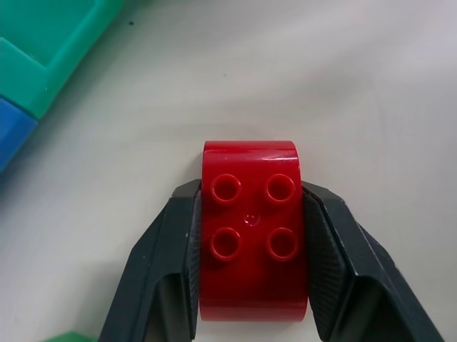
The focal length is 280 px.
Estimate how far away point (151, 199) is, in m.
0.103
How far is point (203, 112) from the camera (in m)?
0.115
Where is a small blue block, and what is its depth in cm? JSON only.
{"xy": [18, 125], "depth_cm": 9.4}
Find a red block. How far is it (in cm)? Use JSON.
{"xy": [253, 267], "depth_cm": 8.4}
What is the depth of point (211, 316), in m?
0.085
